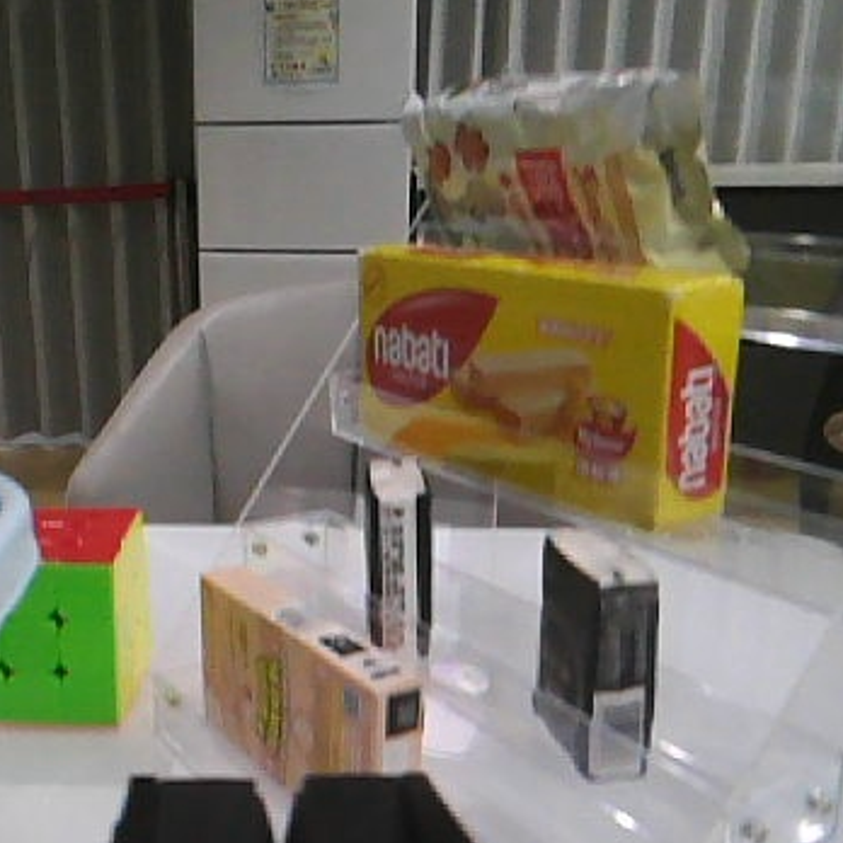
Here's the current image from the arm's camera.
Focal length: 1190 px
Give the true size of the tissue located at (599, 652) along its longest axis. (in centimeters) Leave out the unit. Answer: 8.6
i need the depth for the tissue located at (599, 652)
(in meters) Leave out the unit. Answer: 0.413
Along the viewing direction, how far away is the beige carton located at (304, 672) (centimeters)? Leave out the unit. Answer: 51.2
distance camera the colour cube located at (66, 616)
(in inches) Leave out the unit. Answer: 23.6
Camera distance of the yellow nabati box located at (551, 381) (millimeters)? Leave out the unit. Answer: 479
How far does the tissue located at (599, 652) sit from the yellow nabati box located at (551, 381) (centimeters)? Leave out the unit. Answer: 12.2
